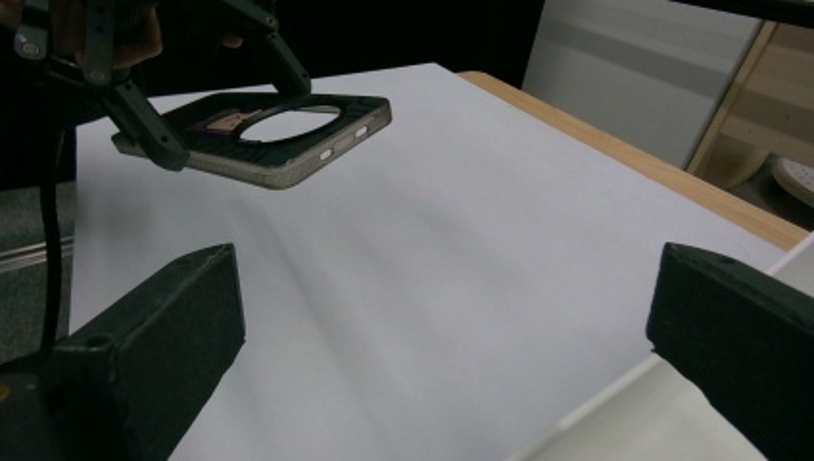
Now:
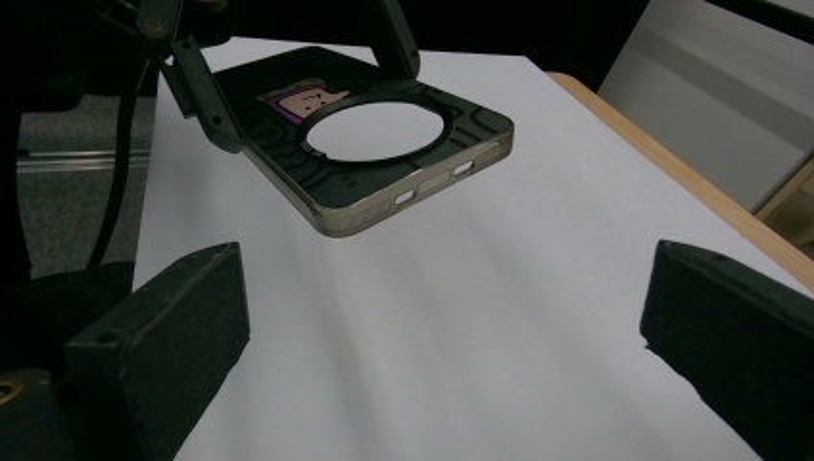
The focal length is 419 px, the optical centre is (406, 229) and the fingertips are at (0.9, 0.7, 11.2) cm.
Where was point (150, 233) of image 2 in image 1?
[82, 290]
